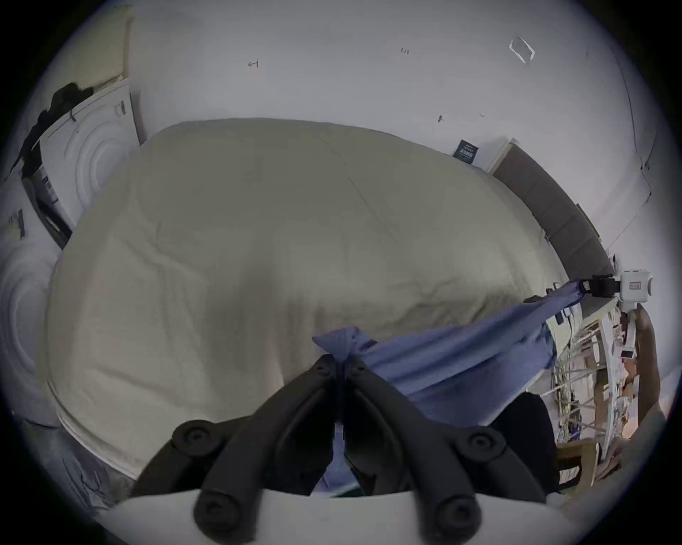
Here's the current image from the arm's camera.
Prompt: What's the camera's distance to pixel (286, 236)? Use a full sentence.
Response: Looking through the camera, pixel (286, 236) is about 330 mm away.

Prompt: Distance of pixel (362, 375) from the lens? Use a full sentence.
Response: The estimated depth of pixel (362, 375) from the camera is 85 mm.

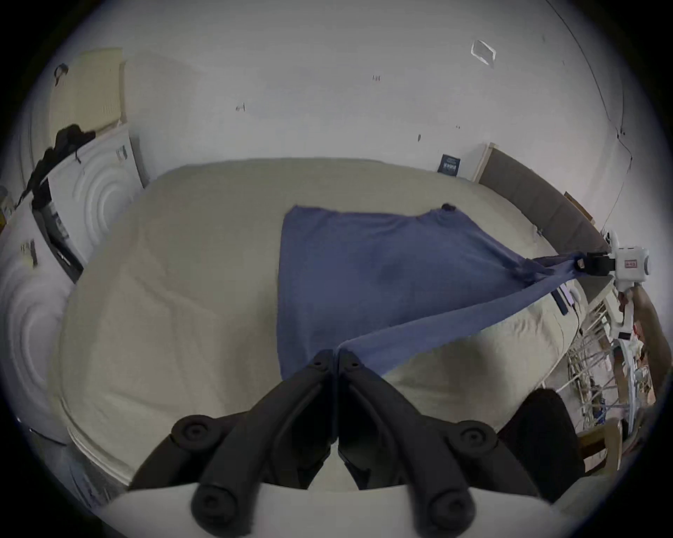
Prompt: What's the camera's distance to pixel (476, 124)? Use a full sentence.
Response: Looking through the camera, pixel (476, 124) is about 868 mm away.

Prompt: Distance of pixel (226, 296) from the lens? Use a full sentence.
Response: The estimated depth of pixel (226, 296) from the camera is 305 mm.

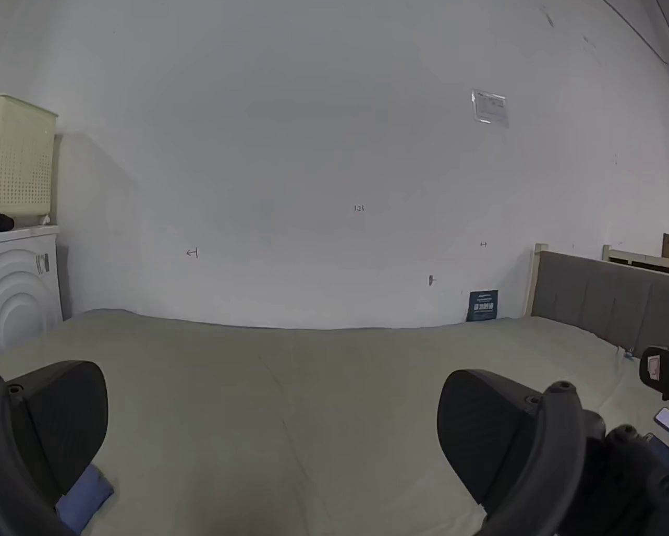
Prompt: What's the camera's distance to pixel (208, 298)? Use a full sentence.
Response: Looking through the camera, pixel (208, 298) is about 1093 mm away.

Prompt: Distance of pixel (439, 243) from the lens? Use a full sentence.
Response: The estimated depth of pixel (439, 243) from the camera is 1217 mm.

